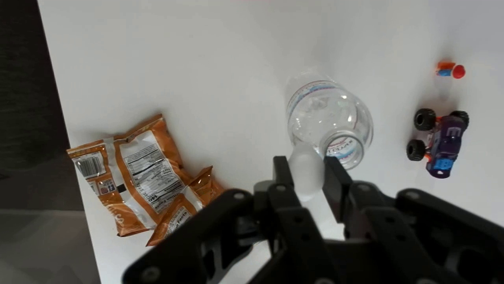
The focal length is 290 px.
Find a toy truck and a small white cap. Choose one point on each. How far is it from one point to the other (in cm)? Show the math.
Toy truck: at (445, 140), depth ≈ 32.6 cm
Small white cap: at (306, 176), depth ≈ 16.6 cm
Gap in the image plane ≈ 18.7 cm
Depth gap = 32.6 − 16.6 = 16.0 cm
Total distance = √(gap in the image plane² + depth gap²) = √(18.7² + 16.0²) = 24.6 cm
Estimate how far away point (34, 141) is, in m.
0.724
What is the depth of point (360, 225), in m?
0.107
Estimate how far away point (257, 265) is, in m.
0.453
